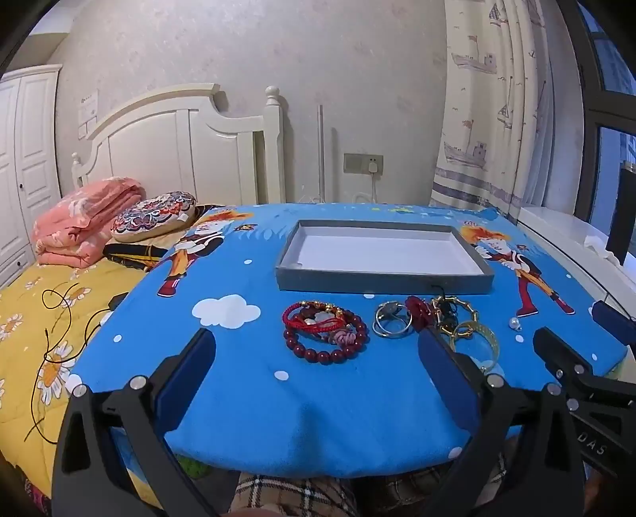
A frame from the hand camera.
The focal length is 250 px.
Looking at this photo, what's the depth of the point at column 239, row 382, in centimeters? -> 18.8
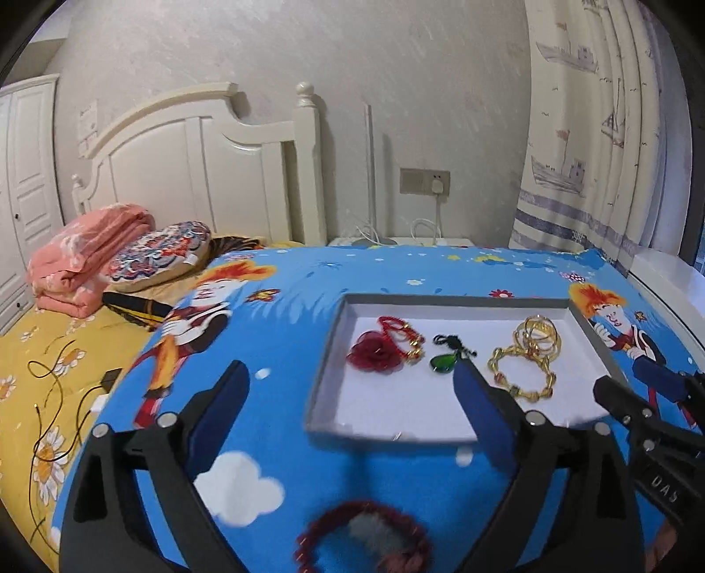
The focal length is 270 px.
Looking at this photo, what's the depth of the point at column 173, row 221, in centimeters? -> 95.9
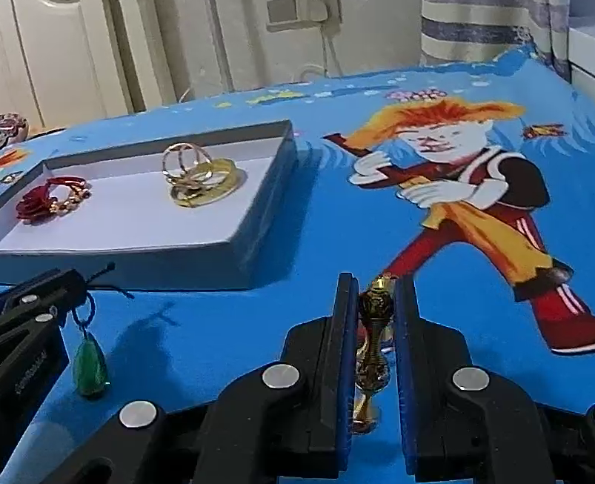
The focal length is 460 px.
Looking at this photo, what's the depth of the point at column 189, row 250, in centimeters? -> 24.1
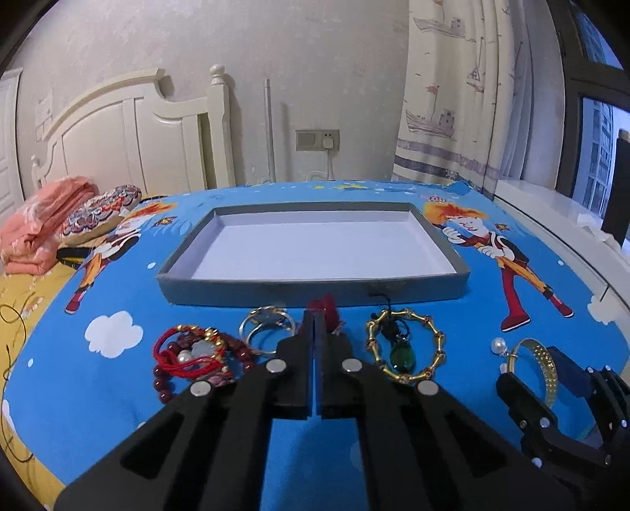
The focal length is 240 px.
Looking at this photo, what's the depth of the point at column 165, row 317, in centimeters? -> 19.2
